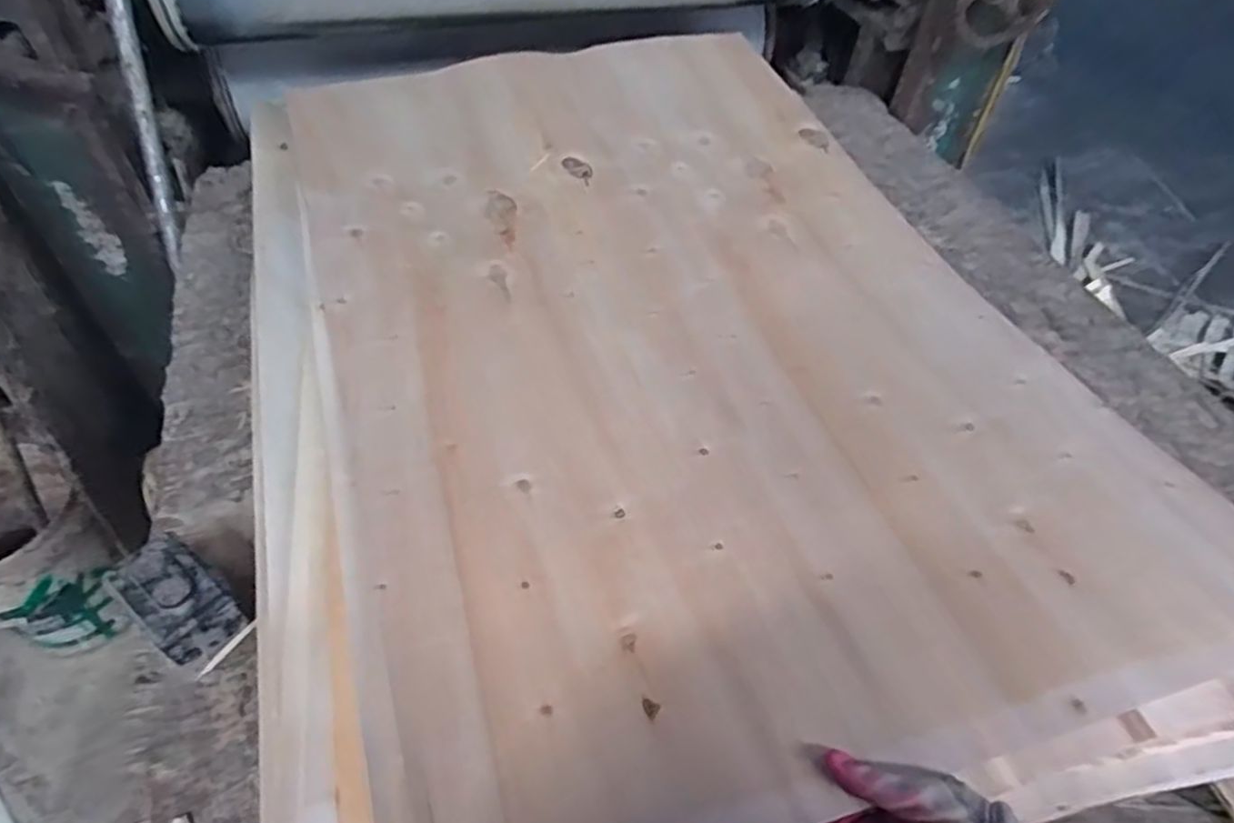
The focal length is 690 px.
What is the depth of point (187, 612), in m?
0.618
